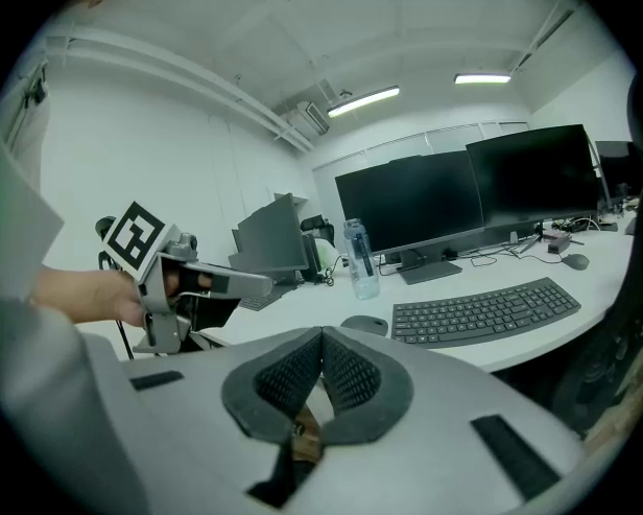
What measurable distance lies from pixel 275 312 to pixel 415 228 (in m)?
0.600

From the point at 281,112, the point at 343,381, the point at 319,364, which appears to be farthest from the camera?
the point at 281,112

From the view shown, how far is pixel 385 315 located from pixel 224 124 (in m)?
2.620

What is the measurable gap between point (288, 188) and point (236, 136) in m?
1.222

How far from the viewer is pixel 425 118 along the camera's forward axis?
1.963m

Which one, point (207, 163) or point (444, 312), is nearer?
point (444, 312)

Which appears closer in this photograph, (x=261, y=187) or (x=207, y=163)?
(x=207, y=163)

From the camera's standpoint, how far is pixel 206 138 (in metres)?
1.276

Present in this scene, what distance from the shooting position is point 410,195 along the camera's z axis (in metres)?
0.489

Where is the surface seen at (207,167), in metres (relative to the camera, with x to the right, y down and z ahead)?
(-1.216, -0.940, 1.315)

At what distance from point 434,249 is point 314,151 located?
3339mm

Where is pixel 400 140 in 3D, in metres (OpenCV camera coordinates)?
(1.441, -2.138, 2.287)

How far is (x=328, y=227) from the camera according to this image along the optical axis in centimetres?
203.5

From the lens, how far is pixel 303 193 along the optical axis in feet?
10.316

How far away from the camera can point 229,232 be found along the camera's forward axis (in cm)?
152.5

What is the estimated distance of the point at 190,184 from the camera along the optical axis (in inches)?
45.59

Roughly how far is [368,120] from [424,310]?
3.530 m

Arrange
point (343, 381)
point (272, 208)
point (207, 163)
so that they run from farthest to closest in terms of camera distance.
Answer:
1. point (207, 163)
2. point (272, 208)
3. point (343, 381)

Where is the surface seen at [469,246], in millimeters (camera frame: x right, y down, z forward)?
(654, -46, 542)

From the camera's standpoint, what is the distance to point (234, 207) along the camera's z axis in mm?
1618

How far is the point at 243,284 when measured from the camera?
0.147 m

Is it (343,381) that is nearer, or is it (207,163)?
(343,381)

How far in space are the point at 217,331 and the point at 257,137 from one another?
277.4 centimetres
